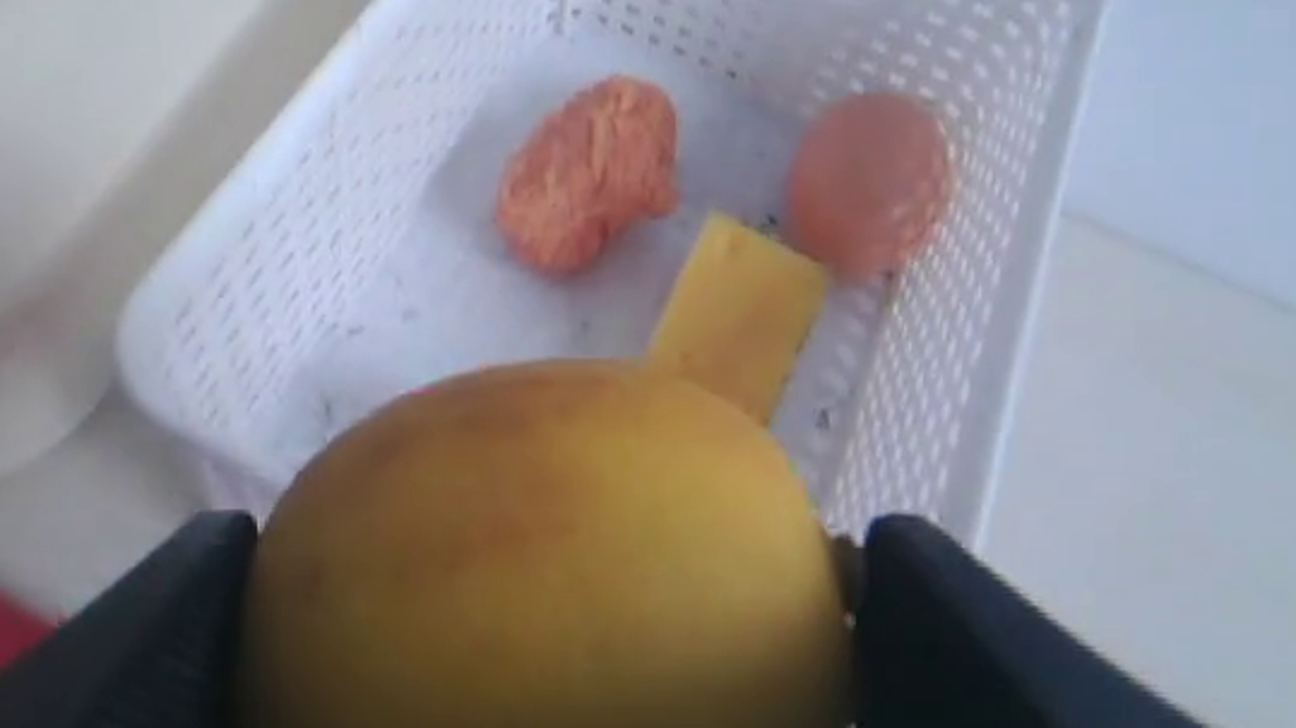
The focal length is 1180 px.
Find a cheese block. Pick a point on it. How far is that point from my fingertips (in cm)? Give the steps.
Where the fingertips would meet: pixel (568, 604), depth ≈ 12.0 cm
Cheese block: pixel (746, 294), depth ≈ 27.8 cm
Ahead = object depth - fingertip depth = 27.8 - 12.0 = 15.8 cm
Right of the fingertips ≈ 4.4 cm
Down from the fingertips ≈ -2.8 cm
Straight-line distance = √(ahead² + right² + down²) = √(15.8² + 4.4² + (-2.8)²) = 16.6 cm
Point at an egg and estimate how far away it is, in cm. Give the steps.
Location: (871, 174)
Opposite edges: (806, 137), (934, 231)
Apparent span = √((934 - 806)² + (231 - 137)²) = 159 px
Physical span ≈ 4.3 cm
Distance = focal length · physical span / apparent span = 1180 · 4.3 / 159 = 31.9 cm
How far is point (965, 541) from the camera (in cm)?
20.3
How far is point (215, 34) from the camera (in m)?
0.24
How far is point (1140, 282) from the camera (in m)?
0.36
